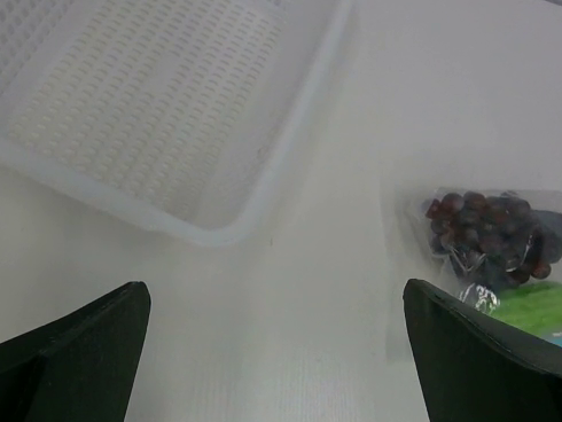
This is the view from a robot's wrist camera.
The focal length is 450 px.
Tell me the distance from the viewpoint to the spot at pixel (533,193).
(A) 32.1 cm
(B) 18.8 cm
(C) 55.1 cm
(C) 55.1 cm

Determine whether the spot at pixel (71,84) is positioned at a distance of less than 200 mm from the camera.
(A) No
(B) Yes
(A) No

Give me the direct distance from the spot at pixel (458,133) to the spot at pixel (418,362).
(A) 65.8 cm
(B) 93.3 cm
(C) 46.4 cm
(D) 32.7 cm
(C) 46.4 cm

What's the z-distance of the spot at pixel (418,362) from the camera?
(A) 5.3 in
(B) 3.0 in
(A) 5.3 in

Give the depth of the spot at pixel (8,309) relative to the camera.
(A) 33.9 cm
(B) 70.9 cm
(A) 33.9 cm

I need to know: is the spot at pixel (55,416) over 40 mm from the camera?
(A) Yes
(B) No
(A) Yes

